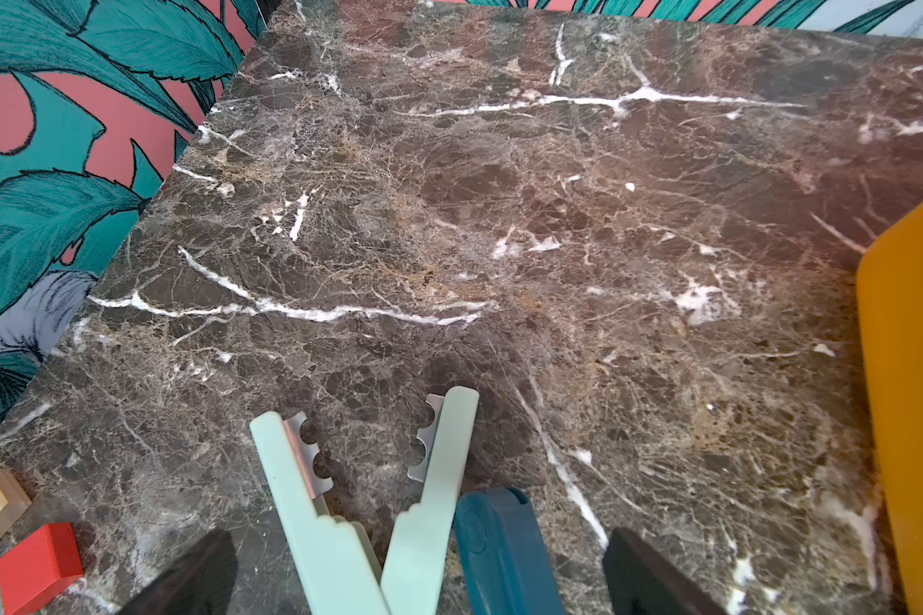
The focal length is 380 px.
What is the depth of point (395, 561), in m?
0.173
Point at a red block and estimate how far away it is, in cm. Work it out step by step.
Pixel: (40, 566)
Opposite edges: (18, 544), (56, 595)
Apparent span = √((56 − 18)² + (595 − 544)²) = 64 px
True span ≈ 3.3 cm
Depth = focal length × true span / apparent span = 380 × 3.3 / 64 = 19.6 cm
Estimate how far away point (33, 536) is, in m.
0.204
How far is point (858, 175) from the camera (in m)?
0.242
